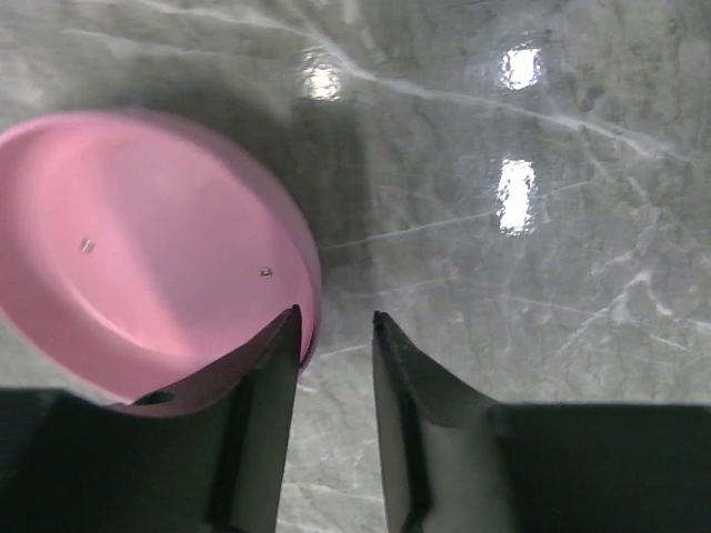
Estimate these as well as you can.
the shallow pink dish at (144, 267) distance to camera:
6.3 in.
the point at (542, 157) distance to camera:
5.7 in.
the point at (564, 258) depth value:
6.3 in.
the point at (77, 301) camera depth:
6.5 in.
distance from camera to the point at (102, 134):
5.3 in.
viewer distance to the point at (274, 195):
5.2 in.
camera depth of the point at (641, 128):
5.4 in.
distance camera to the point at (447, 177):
5.9 in.
